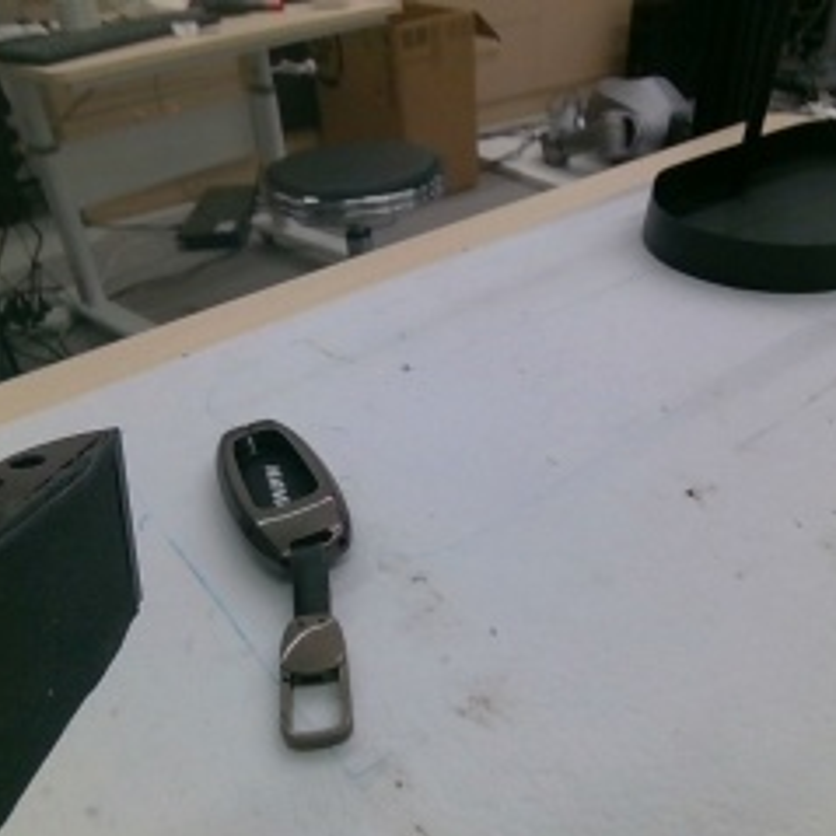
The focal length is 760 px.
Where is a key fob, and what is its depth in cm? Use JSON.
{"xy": [281, 498], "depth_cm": 29.2}
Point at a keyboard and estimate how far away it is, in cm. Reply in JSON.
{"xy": [50, 47], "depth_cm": 130.8}
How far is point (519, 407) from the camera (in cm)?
35.6
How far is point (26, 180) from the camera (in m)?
2.440
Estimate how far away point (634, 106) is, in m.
2.356
